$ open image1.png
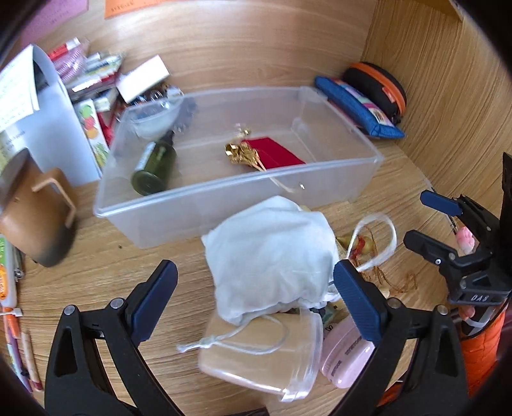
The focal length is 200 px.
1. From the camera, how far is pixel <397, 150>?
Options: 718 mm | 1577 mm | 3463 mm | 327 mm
327 mm
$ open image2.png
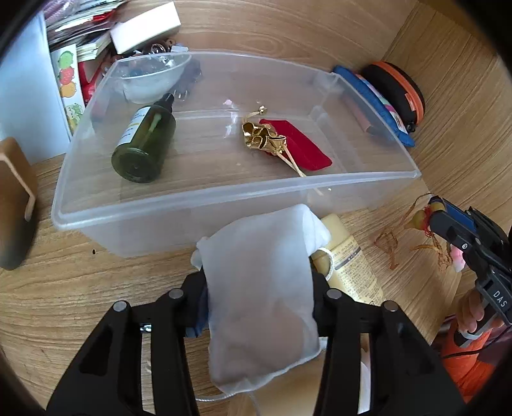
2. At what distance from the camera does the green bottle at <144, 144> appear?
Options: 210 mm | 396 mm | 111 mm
111 mm
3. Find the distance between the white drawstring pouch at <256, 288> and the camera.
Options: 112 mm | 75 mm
75 mm
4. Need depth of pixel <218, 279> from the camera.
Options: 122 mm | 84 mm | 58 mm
84 mm
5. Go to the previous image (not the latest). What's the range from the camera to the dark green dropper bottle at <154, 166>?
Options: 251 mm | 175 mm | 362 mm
175 mm
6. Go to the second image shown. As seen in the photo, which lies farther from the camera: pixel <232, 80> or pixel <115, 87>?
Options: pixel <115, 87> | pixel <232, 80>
pixel <232, 80>
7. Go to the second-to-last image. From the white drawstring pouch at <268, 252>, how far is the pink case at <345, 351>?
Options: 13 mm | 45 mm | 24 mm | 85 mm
85 mm
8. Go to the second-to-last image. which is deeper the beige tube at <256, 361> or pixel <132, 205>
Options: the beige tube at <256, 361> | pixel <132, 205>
pixel <132, 205>
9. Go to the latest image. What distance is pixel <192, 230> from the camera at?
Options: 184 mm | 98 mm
98 mm
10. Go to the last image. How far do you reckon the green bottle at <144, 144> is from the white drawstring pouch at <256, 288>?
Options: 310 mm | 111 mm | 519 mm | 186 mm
111 mm
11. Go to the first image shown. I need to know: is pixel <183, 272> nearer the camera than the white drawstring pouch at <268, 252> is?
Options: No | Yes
No
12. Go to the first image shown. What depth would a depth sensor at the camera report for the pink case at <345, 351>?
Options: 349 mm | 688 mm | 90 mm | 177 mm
90 mm
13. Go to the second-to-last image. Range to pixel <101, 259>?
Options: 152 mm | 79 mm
152 mm
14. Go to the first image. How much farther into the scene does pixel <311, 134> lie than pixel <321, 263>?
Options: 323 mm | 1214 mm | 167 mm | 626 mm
167 mm
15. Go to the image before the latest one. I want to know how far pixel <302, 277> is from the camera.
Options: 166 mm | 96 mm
96 mm
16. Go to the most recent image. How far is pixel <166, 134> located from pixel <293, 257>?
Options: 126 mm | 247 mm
126 mm
